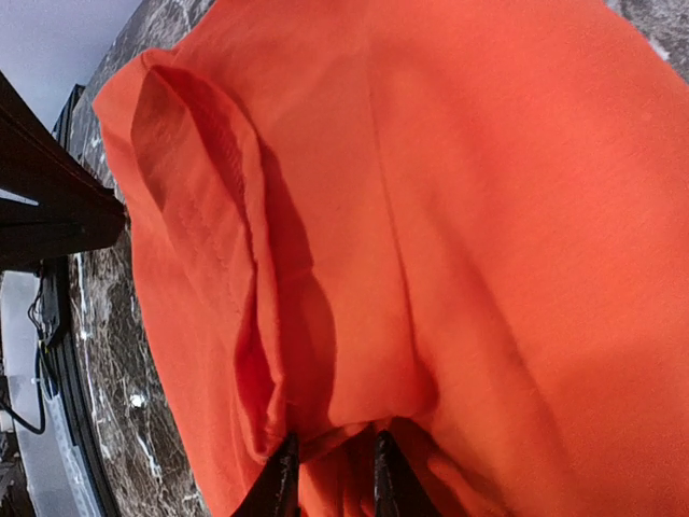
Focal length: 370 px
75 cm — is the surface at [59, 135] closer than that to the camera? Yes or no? Yes
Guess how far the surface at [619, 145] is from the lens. 6.0 cm, roughly.
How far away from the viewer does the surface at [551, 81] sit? Approximately 6.7 cm.
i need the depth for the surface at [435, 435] 7.8 cm from the camera.
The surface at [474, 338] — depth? I'd say 7.2 cm.
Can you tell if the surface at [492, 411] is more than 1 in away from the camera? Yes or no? Yes
